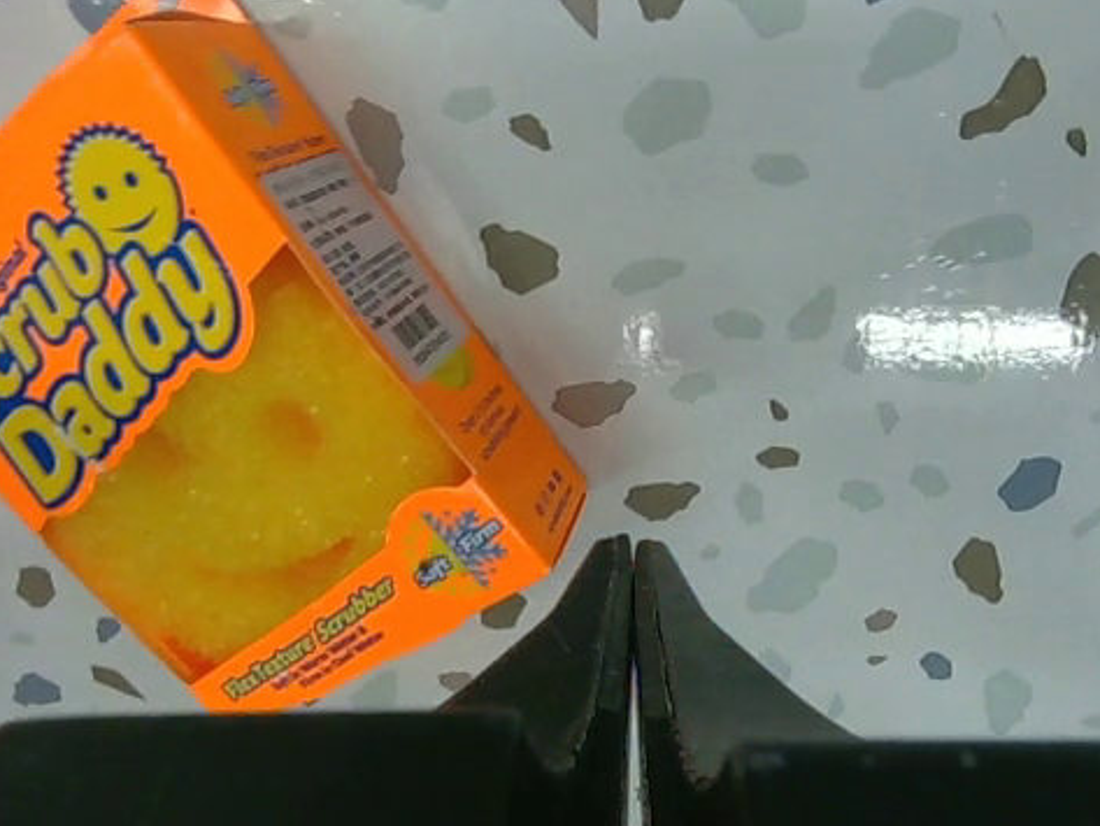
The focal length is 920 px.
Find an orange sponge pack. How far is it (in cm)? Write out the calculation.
Pixel: (166, 315)
Endpoints: (11, 117), (405, 650)
Apparent span = √((405 - 11)² + (650 - 117)²) = 663 px
True span ≈ 13.3 cm
Depth = focal length × true span / apparent span = 920 × 13.3 / 663 = 18.5 cm
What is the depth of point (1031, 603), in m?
0.232
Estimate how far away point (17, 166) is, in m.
0.176
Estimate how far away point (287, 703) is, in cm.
22.2
